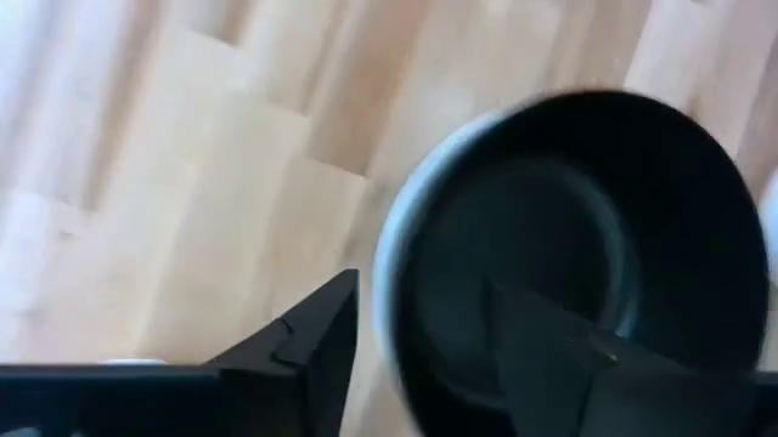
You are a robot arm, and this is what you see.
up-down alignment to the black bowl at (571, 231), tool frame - 2.8 cm down.
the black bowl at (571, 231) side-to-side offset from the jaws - 9.4 cm to the right.
